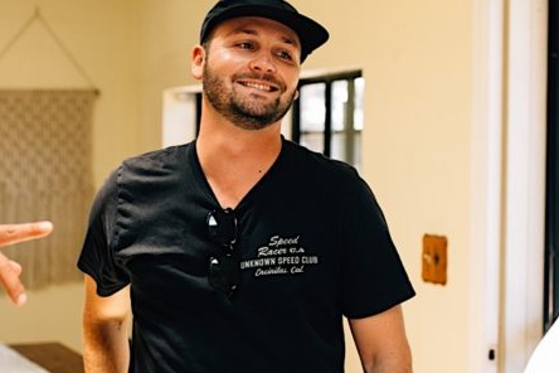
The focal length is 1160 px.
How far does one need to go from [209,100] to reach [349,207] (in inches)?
13.2

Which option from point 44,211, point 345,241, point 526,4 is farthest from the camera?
point 44,211

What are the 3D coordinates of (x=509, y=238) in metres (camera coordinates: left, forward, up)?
(-0.65, 3.29, -0.15)

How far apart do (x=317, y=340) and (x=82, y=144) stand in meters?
4.55

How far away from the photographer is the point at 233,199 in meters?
2.14

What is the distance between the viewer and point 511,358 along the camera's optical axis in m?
3.31

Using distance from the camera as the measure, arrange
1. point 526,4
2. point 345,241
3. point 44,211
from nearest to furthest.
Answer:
point 345,241
point 526,4
point 44,211

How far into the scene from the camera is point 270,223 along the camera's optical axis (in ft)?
6.86

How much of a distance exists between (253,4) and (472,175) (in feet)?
4.42

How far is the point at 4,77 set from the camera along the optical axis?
248 inches

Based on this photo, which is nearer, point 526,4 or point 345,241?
point 345,241

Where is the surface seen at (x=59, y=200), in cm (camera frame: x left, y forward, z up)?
(122, 638, -8)

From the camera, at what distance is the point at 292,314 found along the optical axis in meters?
2.05

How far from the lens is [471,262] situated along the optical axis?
333 cm

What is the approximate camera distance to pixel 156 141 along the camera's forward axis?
610 cm

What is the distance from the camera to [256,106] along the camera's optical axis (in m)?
2.14

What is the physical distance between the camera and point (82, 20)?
6474mm

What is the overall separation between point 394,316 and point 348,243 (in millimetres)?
162

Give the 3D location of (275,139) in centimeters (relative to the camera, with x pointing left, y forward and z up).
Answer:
(1, 220, 9)

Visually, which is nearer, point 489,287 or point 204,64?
point 204,64

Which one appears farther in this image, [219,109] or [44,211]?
[44,211]

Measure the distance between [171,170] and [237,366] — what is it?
0.41 meters

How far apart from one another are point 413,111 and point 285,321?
1733 millimetres
